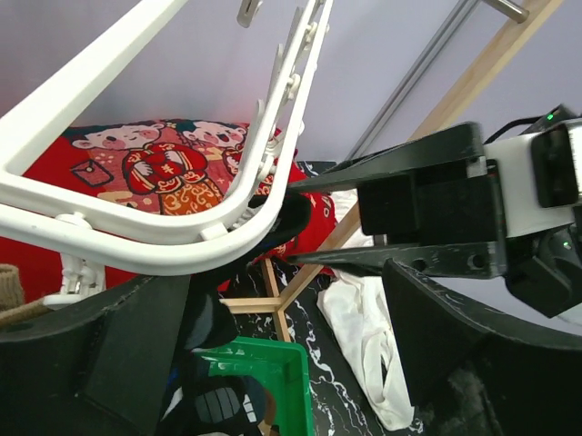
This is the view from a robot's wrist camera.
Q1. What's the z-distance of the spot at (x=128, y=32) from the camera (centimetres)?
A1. The camera is 17.4 cm from the spot at (x=128, y=32).

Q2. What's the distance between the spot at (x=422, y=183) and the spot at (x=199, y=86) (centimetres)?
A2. They're about 55.8 cm apart.

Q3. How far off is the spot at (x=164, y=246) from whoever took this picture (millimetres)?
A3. 113 mm from the camera.

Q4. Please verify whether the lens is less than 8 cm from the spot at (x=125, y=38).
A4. no

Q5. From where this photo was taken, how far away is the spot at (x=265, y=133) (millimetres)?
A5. The camera is 161 mm from the spot at (x=265, y=133).

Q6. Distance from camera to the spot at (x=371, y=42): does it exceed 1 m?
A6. no

